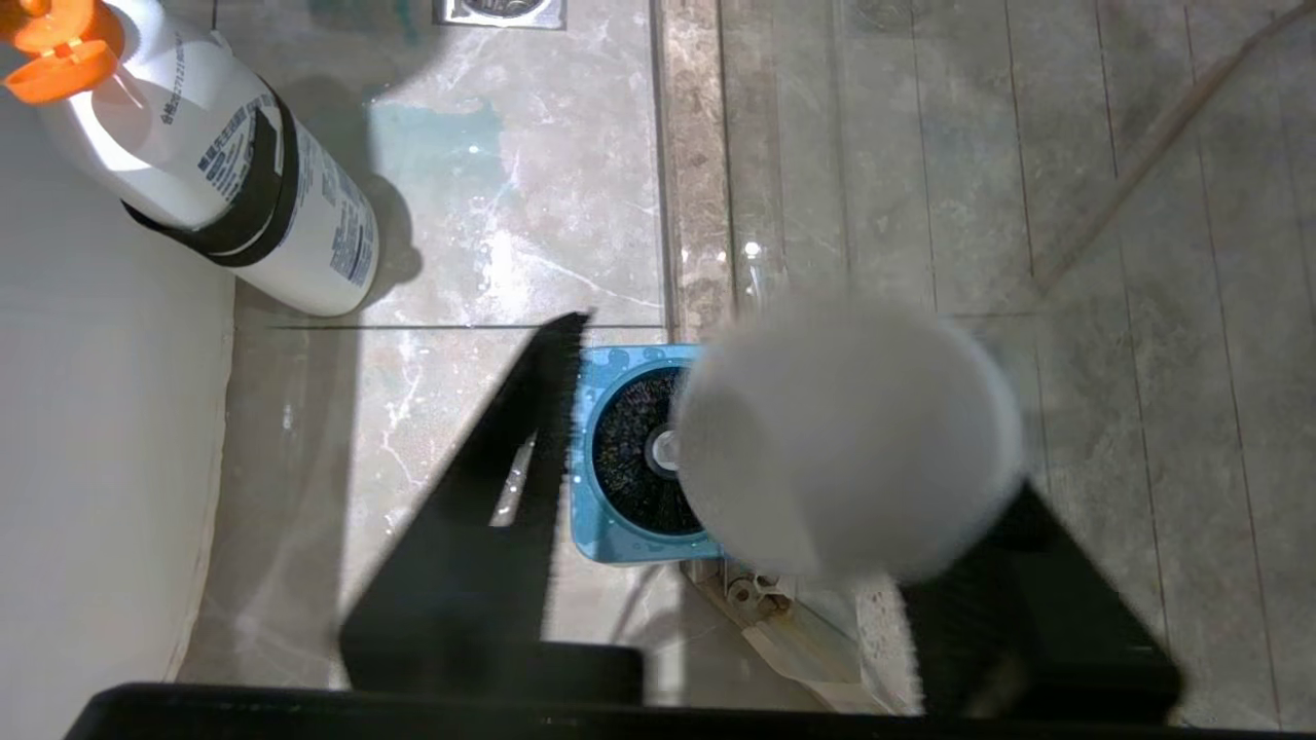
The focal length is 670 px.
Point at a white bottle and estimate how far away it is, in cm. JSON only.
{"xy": [167, 119], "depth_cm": 24.7}
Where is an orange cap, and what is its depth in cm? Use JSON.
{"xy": [66, 32], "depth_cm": 21.5}
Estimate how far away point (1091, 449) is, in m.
0.506
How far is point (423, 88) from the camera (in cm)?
50.0
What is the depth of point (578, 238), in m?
0.498
